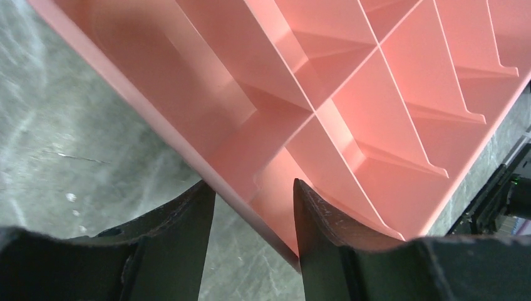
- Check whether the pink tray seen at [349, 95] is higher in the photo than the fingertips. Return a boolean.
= true
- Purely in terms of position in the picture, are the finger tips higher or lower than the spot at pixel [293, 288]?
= higher
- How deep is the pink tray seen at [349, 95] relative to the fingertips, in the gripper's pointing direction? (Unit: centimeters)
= 8.5
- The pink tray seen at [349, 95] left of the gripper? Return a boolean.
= false
